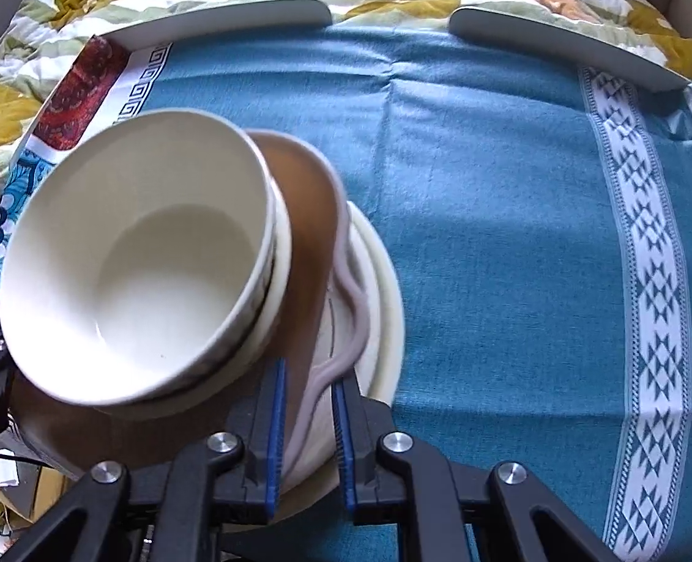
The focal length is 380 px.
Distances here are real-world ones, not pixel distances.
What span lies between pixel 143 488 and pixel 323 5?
1.140 ft

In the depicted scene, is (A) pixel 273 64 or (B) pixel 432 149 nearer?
(B) pixel 432 149

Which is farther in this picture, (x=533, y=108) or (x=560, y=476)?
(x=533, y=108)

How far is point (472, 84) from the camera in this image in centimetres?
25.1

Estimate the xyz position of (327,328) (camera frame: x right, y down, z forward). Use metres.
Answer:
(-0.006, 0.015, 0.117)

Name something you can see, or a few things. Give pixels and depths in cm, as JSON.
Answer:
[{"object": "blue woven cloth", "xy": [519, 201], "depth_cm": 21.6}, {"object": "cream flat plate", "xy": [387, 311], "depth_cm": 15.9}]

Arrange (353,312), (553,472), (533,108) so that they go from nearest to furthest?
(353,312) → (553,472) → (533,108)

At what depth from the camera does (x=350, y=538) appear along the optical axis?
0.16 meters

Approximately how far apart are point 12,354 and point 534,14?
2.536 feet

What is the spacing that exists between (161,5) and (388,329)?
96.3 centimetres

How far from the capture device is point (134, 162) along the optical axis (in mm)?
134

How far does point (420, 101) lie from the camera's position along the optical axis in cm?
24.8

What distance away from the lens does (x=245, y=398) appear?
0.310 feet

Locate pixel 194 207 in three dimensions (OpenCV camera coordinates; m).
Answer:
(-0.064, -0.032, 0.148)

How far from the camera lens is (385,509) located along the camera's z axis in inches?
2.65

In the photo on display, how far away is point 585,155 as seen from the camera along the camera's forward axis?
225 mm

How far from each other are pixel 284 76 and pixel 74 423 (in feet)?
0.90

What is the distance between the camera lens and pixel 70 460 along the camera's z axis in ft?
0.33
